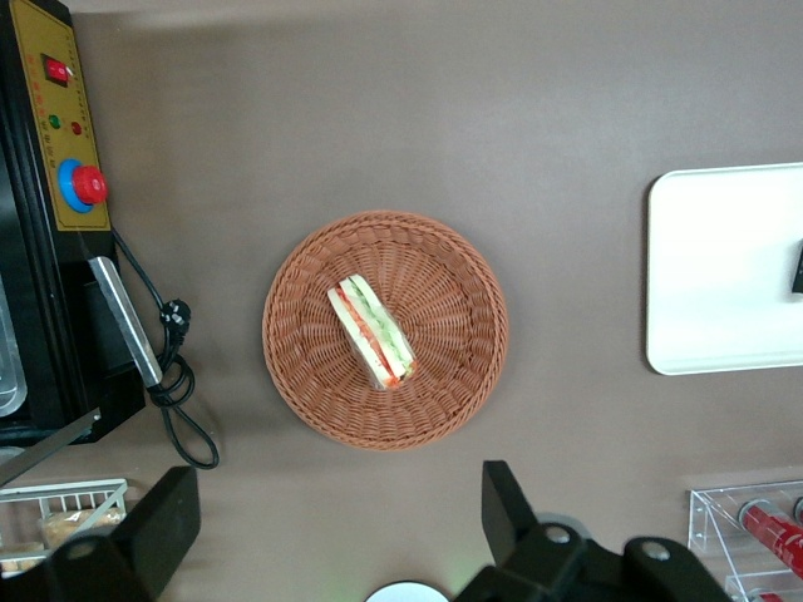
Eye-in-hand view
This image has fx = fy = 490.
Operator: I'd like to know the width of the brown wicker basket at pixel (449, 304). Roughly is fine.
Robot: 0.29 m.
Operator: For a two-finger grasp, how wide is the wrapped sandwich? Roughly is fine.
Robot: 0.06 m.
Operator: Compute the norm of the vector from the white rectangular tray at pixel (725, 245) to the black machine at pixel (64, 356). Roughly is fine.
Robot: 0.79 m.
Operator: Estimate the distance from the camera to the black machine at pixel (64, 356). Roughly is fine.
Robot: 0.50 m.
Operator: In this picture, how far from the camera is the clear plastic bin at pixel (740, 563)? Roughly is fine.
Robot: 0.70 m.
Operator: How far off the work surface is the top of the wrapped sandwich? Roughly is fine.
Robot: 0.12 m.
